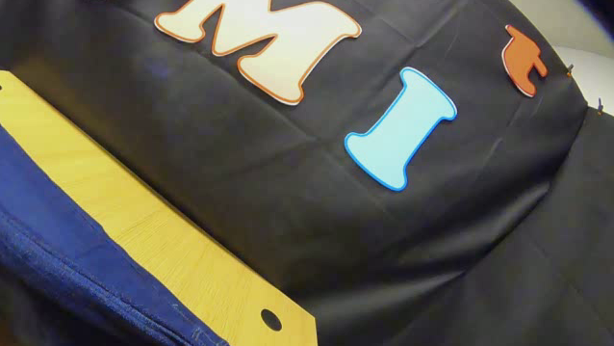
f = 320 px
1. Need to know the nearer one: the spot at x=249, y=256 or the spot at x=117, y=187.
spot at x=117, y=187
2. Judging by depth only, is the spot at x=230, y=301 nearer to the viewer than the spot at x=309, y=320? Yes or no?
yes
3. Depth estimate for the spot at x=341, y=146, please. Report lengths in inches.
24.3
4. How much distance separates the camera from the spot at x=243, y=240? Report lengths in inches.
25.2
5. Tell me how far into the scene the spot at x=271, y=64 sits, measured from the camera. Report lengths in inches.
22.5
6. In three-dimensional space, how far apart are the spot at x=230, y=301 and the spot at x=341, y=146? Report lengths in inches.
15.4
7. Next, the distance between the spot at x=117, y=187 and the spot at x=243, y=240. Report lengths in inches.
11.6
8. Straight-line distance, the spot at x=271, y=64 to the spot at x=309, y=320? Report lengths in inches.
25.5
